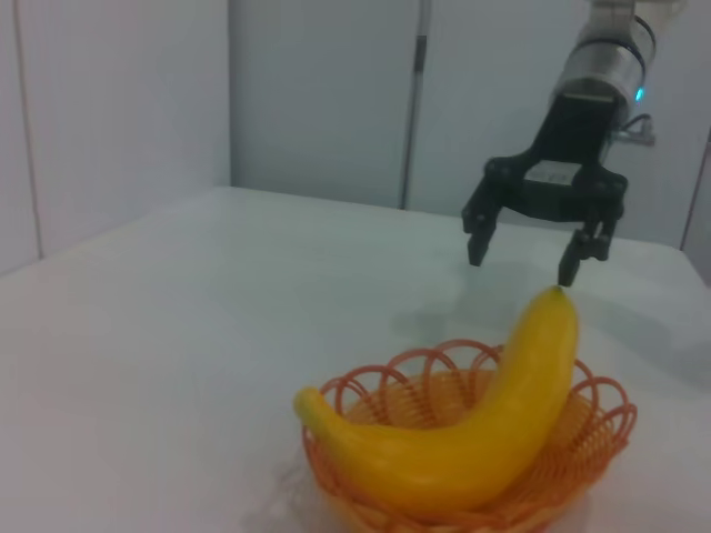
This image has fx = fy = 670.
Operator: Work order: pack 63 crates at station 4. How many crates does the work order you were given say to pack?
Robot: The work order says to pack 63 crates.
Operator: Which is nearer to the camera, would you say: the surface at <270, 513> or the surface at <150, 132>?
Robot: surface at <270, 513>
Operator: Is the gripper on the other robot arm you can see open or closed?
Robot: The gripper is open, with its two fingers spread apart.
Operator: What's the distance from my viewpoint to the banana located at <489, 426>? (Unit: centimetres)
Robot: 31.6
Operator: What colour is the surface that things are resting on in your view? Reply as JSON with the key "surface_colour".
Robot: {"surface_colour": "white"}
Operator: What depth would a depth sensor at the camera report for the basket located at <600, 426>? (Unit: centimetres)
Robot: 35.1
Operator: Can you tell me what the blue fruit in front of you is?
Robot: It's yellow, not blue: a banana.
